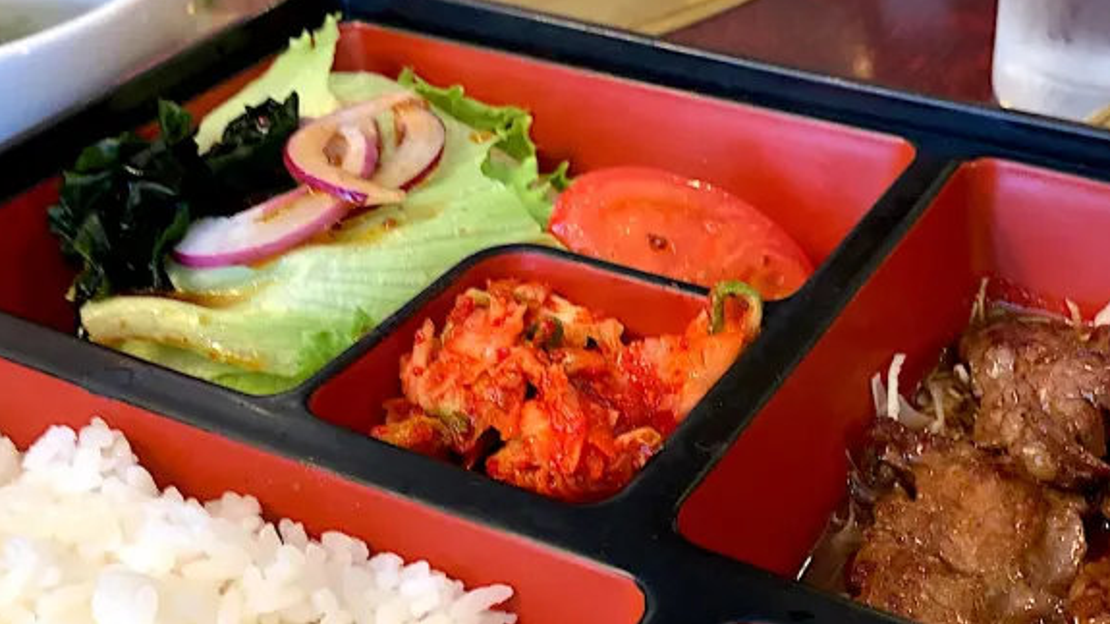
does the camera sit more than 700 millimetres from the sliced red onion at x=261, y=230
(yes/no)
No.
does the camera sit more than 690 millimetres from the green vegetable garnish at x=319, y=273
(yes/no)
No.
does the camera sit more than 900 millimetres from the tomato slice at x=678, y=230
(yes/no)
No.
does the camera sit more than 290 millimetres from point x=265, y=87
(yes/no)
Yes.
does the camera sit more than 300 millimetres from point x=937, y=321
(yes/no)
Yes.
